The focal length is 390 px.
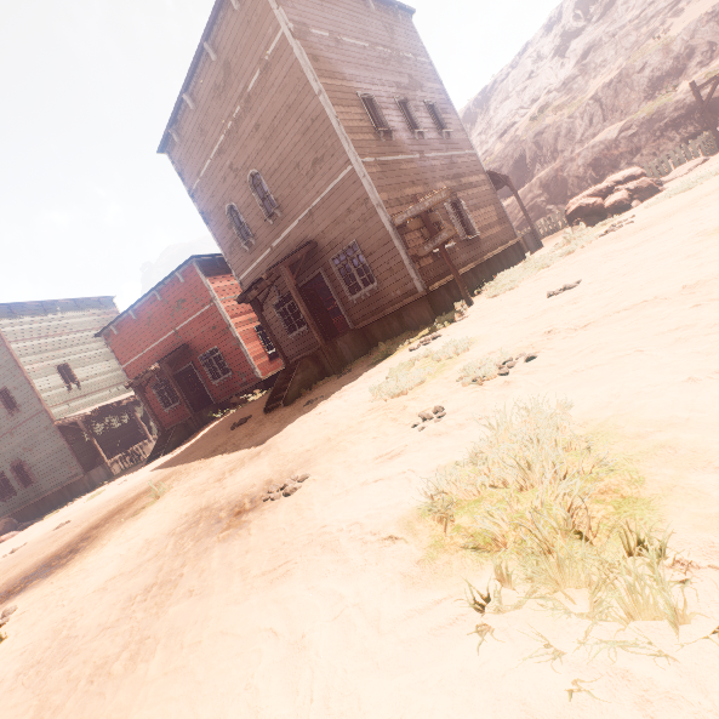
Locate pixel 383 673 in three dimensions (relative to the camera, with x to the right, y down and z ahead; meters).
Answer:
(0.09, 1.22, 1.53)

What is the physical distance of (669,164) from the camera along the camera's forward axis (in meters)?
18.3

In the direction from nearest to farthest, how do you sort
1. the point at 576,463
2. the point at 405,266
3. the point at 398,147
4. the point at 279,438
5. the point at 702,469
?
the point at 702,469 → the point at 576,463 → the point at 279,438 → the point at 405,266 → the point at 398,147

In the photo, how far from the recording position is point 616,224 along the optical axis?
10.7 meters

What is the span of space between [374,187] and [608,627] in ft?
36.1

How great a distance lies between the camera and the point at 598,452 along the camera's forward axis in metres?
2.07

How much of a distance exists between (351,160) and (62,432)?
21152mm

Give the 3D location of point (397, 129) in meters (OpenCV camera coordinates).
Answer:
(1.22, -7.47, 12.39)

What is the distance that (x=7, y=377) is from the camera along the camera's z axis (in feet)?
69.2

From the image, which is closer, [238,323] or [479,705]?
[479,705]

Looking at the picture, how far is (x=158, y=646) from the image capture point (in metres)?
2.52

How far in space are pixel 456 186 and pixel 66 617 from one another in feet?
48.8

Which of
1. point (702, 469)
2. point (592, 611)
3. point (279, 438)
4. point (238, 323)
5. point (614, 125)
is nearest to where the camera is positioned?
point (592, 611)

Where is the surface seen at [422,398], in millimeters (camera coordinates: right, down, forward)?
(782, 480, 4821)

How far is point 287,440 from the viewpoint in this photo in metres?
6.50

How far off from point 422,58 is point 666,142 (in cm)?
1321

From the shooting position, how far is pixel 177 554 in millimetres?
4048

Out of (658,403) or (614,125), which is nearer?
(658,403)

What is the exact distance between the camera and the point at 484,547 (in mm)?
1842

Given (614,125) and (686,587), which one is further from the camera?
(614,125)

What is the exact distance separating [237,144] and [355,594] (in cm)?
1465

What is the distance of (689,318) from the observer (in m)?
3.05

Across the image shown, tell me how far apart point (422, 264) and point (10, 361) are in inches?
895
